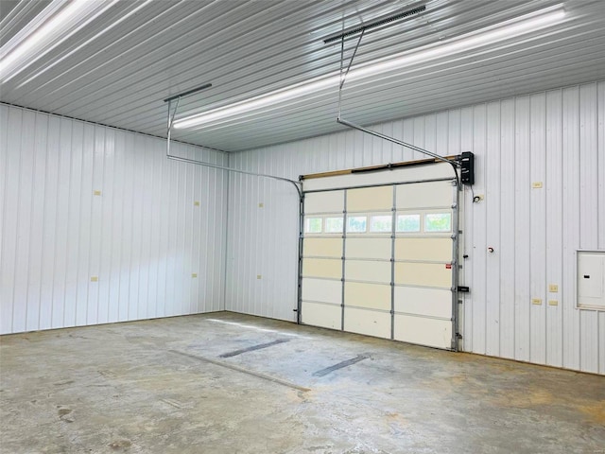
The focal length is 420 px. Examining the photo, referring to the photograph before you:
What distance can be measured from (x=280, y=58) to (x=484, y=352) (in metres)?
5.05

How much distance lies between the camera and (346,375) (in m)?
5.15

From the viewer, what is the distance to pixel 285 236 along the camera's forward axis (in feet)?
29.9

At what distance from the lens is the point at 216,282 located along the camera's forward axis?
10039mm

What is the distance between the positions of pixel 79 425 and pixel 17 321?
14.9 feet

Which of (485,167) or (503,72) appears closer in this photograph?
(503,72)

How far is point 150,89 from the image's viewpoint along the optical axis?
20.5ft

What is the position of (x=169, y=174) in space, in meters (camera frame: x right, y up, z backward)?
(-2.90, 1.15, -9.14)

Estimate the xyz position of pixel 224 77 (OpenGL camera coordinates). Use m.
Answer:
(-1.07, 2.06, -5.76)

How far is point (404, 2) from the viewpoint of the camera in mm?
3893

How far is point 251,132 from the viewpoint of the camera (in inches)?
334

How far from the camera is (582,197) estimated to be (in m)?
5.55

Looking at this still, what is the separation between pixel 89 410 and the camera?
382 centimetres

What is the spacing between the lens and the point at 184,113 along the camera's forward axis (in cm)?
735

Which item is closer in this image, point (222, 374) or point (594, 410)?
point (594, 410)

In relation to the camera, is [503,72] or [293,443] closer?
[293,443]

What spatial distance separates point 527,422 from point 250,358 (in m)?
3.40

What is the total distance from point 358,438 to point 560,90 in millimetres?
5321

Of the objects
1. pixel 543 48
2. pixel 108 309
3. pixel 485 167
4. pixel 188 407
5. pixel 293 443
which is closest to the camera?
pixel 293 443

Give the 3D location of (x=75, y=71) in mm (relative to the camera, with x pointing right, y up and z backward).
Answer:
(-3071, 2101, -5656)

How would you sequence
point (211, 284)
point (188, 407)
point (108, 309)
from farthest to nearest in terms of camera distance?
point (211, 284)
point (108, 309)
point (188, 407)

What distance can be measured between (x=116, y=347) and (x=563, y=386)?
5916 millimetres

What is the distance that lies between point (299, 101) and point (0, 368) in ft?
17.6
